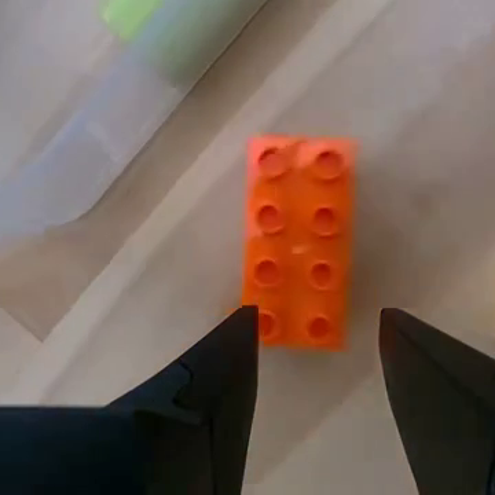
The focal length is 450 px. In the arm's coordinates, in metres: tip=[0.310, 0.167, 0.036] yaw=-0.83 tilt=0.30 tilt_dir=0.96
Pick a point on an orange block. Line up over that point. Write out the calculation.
Orange block: at (297, 242)
Going straight down, the gripper lands at: (307, 311)
Error right in the picture ≈ -0.003 m
Error up in the picture ≈ 0.020 m
Picture right, in the arm's axes = (cos(yaw), sin(yaw)) = (cos(-0.83), sin(-0.83)) = (0.675, -0.738)
Picture up, in the arm's axes = (-sin(yaw), cos(yaw)) = (0.738, 0.675)
Move = error right · picture right + error up · picture up = -0.003 · (0.675, -0.738) + 0.020 · (0.738, 0.675) = (0.013, 0.016) m
New position = tip + move = (0.310, 0.167) + (0.013, 0.016) = (0.323, 0.183) m
Length of the move = √(0.013² + 0.016²) = 0.021 m
Lined up already (within 0.02 m)? 0.021 ≥ 0.02, so no
